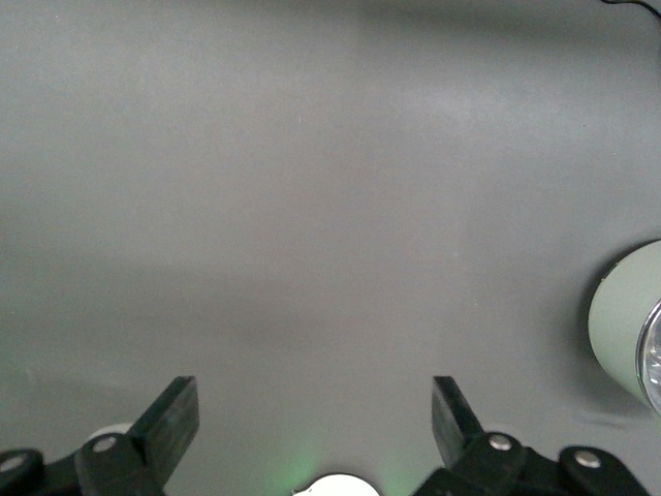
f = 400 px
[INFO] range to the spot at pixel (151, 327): 67.1 cm
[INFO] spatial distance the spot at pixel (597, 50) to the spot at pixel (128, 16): 66.2 cm
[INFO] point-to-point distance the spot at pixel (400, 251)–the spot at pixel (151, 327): 43.3 cm
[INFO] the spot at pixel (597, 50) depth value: 53.5 cm
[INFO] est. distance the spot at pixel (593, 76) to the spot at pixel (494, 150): 15.9 cm
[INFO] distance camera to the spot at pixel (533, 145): 56.6 cm
